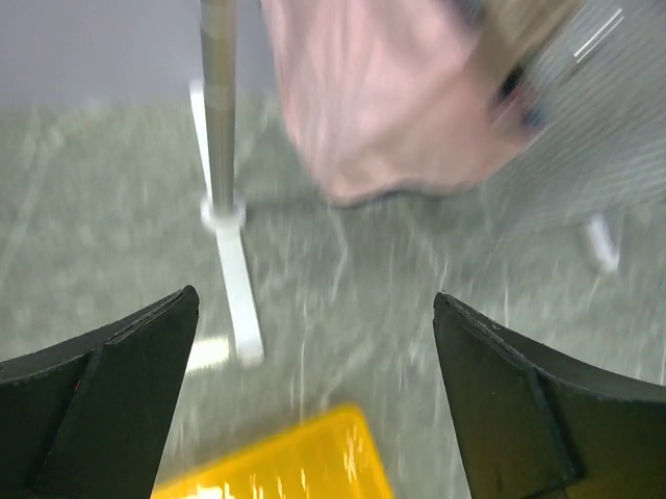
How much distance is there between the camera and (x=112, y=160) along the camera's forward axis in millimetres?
523

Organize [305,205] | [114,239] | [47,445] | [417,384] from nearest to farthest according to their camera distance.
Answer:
[47,445]
[114,239]
[417,384]
[305,205]

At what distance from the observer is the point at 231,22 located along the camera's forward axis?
0.24 meters

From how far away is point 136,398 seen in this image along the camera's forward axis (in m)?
0.10

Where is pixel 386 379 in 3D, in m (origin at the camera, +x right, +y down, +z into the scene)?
(0.071, 0.164, 0.523)

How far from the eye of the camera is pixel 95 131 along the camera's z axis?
529 mm

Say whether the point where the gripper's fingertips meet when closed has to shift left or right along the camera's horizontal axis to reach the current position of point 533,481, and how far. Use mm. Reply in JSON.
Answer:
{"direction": "right", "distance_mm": 44}

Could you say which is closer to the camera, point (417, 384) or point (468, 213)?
point (417, 384)

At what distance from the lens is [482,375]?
10.1cm

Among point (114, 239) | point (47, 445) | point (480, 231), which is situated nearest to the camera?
point (47, 445)

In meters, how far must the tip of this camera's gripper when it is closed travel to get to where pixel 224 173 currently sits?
0.29

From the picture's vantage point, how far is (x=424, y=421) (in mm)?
518

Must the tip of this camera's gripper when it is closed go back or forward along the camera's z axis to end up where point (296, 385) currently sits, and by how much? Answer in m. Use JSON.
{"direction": "forward", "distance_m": 0.345}

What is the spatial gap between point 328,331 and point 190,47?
1.285 ft

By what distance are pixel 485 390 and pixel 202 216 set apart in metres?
0.46

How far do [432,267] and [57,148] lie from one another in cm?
52.3

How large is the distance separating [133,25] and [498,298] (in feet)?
1.93

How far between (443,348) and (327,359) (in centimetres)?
39.5

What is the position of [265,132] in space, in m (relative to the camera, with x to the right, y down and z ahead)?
(-0.095, -0.174, 0.591)

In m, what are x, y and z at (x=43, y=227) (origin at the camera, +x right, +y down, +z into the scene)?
(-0.343, -0.030, 0.479)

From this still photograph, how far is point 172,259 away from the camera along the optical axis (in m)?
0.50

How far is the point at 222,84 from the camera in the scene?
11.16 inches

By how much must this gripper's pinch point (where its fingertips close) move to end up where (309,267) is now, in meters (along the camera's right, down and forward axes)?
(-0.023, 0.003, 0.395)

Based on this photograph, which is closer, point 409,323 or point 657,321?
point 409,323

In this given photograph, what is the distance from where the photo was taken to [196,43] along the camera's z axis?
1.612ft

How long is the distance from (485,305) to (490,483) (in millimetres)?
531
